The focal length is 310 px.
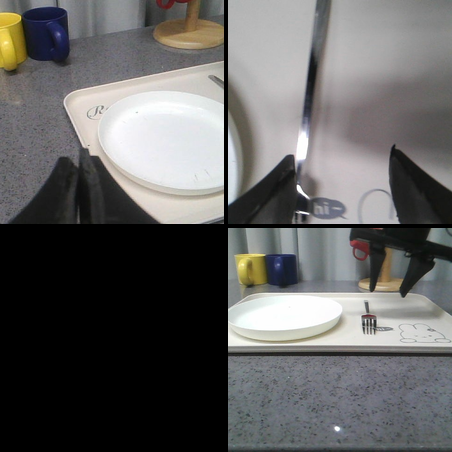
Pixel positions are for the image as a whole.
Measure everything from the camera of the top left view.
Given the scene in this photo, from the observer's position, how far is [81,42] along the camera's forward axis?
0.682 metres

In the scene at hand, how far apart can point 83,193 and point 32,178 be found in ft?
0.880

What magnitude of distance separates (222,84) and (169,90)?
8.3cm

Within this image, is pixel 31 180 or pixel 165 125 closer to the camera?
pixel 31 180

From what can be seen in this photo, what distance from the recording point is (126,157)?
38.3cm

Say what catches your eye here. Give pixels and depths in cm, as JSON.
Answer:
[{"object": "tray", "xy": [82, 104], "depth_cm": 47.8}]

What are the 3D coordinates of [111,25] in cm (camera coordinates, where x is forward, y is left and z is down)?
(71.7, 0.2, -19.6)

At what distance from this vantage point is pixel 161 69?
1.872ft

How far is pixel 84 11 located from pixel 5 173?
456 millimetres

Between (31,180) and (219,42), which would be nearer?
(31,180)

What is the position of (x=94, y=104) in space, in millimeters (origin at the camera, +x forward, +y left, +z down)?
(479, 27, -12)

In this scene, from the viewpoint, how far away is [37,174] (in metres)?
0.360

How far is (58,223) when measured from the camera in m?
0.074

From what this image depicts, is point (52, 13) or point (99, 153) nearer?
point (99, 153)

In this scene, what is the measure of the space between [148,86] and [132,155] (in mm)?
169

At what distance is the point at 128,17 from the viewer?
0.713m

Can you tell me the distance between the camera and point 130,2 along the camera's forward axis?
0.695 m

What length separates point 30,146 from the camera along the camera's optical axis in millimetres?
399
